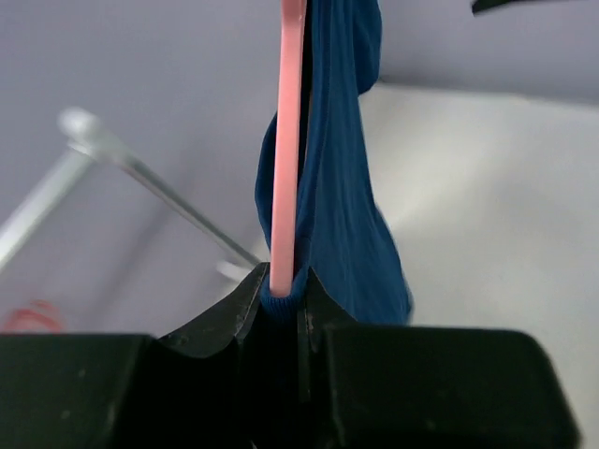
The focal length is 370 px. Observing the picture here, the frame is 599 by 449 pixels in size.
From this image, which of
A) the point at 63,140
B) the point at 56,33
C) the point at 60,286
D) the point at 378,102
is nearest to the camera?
the point at 56,33

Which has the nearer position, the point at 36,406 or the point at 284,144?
the point at 36,406

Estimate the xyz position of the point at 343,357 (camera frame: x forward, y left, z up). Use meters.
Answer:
(0.034, -0.004, -0.012)

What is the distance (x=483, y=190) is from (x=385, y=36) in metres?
0.451

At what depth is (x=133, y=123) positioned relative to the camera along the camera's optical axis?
0.580 meters

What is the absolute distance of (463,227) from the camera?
0.714m

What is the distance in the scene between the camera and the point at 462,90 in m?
0.885

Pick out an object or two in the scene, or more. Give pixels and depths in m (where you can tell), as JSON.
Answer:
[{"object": "pink hanger", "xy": [285, 140]}, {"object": "t-shirt", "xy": [346, 187]}, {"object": "rail", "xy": [160, 187], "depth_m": 0.433}]

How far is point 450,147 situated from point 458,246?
26.5 cm

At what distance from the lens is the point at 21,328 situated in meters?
0.544

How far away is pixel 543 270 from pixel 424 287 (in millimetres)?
195

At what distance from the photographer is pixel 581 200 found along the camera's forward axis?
2.126 ft

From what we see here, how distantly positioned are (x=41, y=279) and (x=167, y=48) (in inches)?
16.14

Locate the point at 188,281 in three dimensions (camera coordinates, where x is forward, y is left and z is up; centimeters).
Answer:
(75.2, 22.1, -10.5)

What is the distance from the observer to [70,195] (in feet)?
1.781

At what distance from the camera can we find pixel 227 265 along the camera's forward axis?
817 mm

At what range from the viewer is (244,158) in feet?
2.511

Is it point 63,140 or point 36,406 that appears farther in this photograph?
point 63,140
